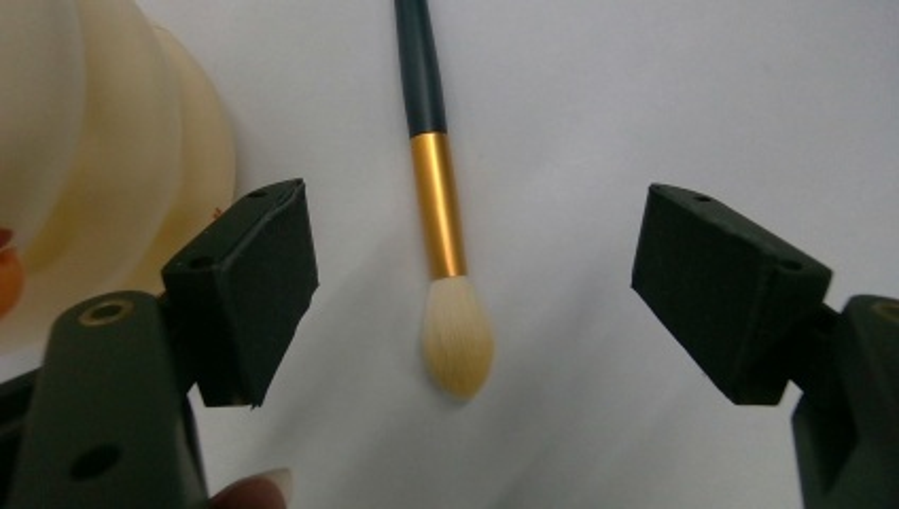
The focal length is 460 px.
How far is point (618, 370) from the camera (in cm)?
15.6
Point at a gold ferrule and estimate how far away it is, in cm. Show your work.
Location: (431, 162)
Opposite edges: (428, 135), (448, 276)
Size in pixels = √((448 − 428)² + (276 − 135)²) = 142 px
Real size ≈ 4.6 cm
Depth = focal length × real size / size in pixels = 460 × 4.6 / 142 = 14.9 cm
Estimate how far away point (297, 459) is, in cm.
14.7
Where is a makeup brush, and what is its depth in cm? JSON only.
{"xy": [456, 334], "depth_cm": 13.6}
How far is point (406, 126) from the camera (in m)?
0.156
